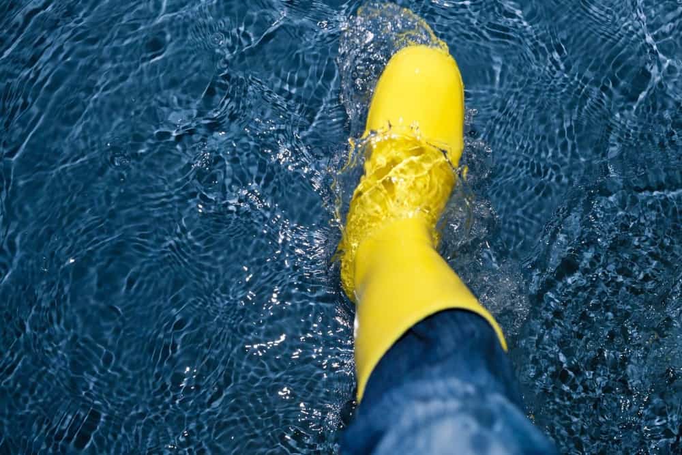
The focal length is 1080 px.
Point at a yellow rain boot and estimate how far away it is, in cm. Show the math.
Position in the image: (404, 206)
Edges: (358, 400), (423, 48)
Size in pixels = √((423 − 358)² + (400 − 48)²) = 358 px
Actual size ≈ 33.0 cm
Depth = focal length × actual size ÷ size in pixels = 1080 × 33.0 ÷ 358 = 99.6 cm
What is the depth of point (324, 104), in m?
1.181
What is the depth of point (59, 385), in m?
1.049
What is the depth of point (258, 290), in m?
1.086
